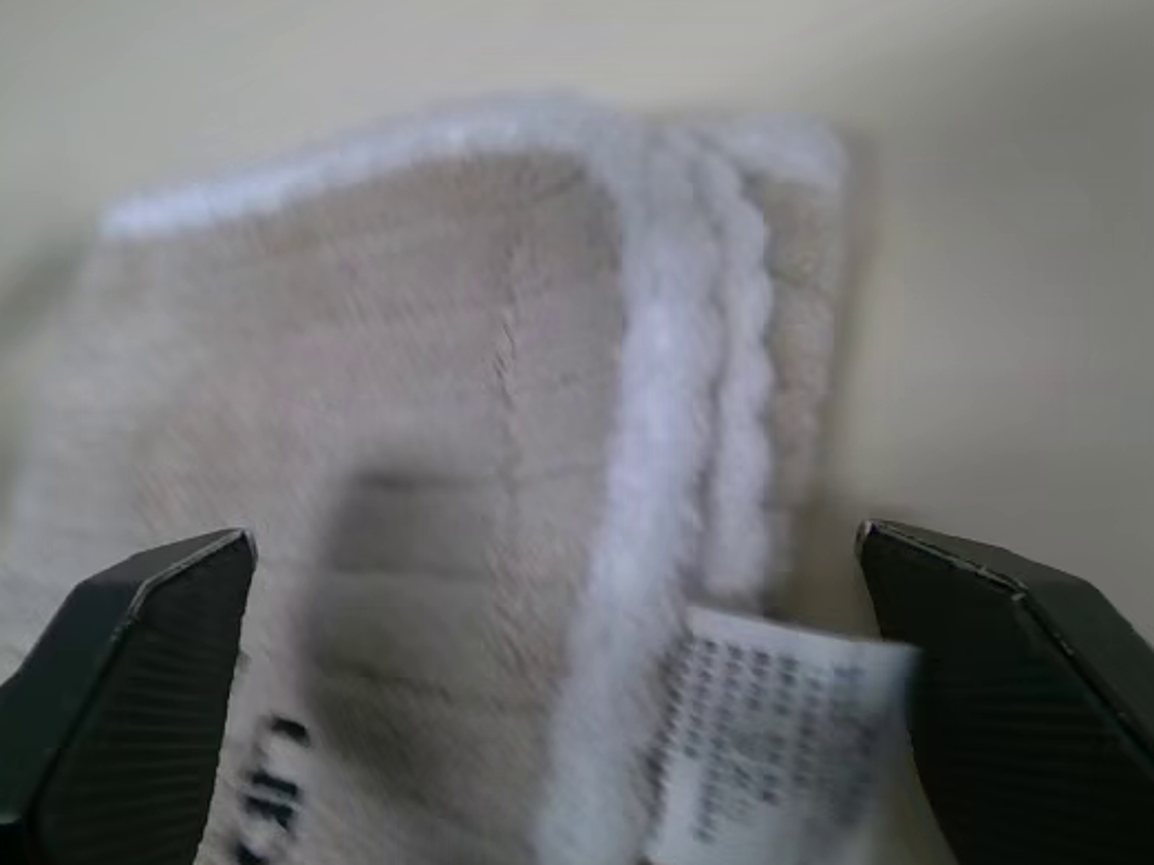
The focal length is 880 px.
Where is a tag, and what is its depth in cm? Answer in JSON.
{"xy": [779, 744], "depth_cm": 8.7}
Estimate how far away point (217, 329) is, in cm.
16.1
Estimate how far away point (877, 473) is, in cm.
9.5
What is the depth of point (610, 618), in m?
0.098
